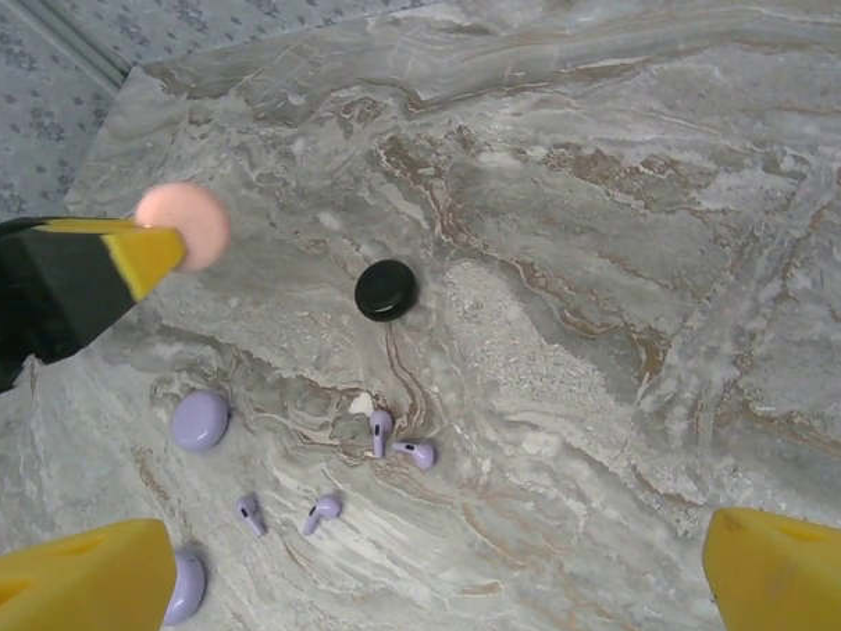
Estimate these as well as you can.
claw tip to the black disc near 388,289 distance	31.7 centimeters
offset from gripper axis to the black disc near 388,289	3.2 centimeters left; 7.0 centimeters down
